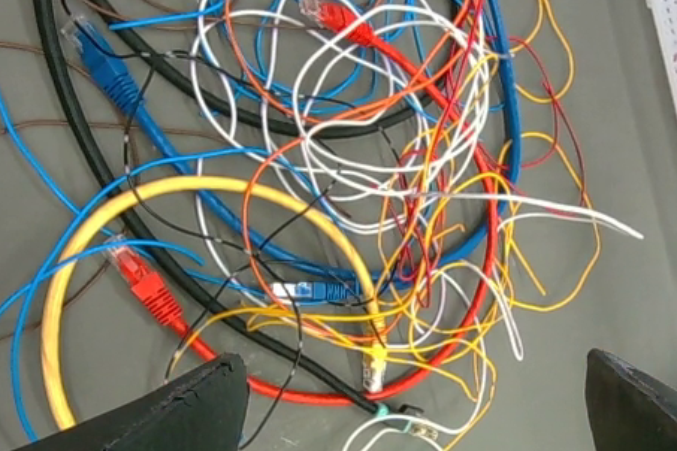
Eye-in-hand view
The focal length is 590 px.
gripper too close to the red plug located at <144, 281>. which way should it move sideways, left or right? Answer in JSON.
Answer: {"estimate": "right"}
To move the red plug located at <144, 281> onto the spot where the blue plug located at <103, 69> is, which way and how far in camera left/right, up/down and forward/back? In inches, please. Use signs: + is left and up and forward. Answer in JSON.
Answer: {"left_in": 0.7, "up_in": 3.6, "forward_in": -0.1}
